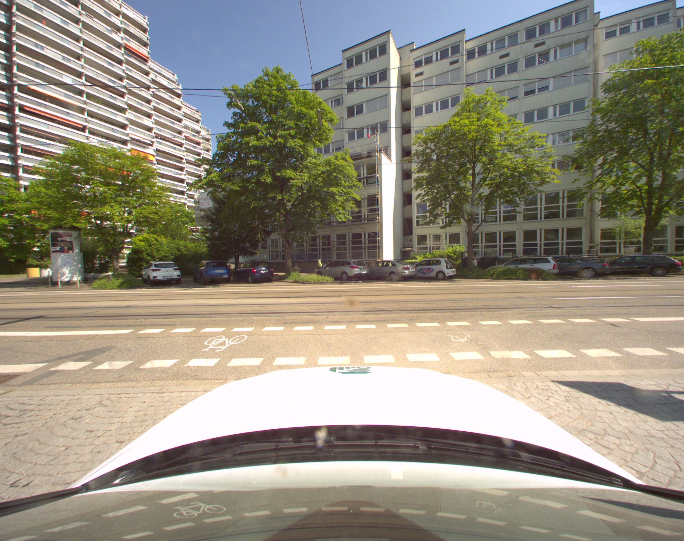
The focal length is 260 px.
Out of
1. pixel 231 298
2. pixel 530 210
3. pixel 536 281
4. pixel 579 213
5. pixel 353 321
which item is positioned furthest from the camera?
pixel 530 210

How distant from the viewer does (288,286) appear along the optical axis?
15.6 metres

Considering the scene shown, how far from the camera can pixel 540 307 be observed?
23.9 feet

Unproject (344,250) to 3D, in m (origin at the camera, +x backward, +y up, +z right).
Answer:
(-26.30, 1.90, -0.20)

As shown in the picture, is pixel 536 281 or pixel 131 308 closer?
pixel 131 308

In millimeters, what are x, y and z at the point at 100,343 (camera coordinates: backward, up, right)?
(-5060, -1453, -4859)

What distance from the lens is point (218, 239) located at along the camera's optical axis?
72.4 ft

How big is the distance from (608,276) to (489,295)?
13795 mm

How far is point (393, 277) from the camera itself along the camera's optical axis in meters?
17.3

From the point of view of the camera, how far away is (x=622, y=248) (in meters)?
26.7

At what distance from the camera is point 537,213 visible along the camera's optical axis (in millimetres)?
30330

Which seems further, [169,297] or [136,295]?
[136,295]

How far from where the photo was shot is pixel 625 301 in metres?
7.83

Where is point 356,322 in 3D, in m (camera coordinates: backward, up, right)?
(-6.17, -1.28, 0.24)

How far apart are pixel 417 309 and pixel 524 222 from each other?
26.7 meters

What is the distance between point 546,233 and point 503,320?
29.4 metres

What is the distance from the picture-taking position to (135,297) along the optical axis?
37.4 ft

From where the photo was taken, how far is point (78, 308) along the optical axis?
8.91 m

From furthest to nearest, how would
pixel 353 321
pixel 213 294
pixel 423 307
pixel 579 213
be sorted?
pixel 579 213, pixel 213 294, pixel 423 307, pixel 353 321

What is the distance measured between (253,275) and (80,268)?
13.7m

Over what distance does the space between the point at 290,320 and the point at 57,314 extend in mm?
7624

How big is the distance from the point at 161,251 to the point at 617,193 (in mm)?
41126
